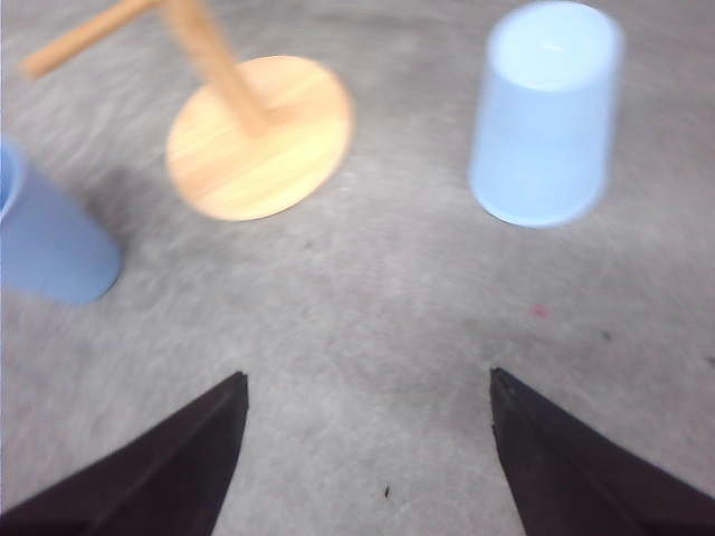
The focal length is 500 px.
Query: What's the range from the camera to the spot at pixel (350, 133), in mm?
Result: 383 millimeters
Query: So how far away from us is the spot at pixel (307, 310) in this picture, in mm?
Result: 333 millimeters
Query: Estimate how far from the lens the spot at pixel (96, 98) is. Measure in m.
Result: 0.470 meters
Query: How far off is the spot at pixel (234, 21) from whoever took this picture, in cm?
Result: 47.0 centimeters
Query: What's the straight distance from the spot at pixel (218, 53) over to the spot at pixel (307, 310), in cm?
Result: 17.2 centimeters
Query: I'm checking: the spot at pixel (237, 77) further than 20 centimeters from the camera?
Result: yes
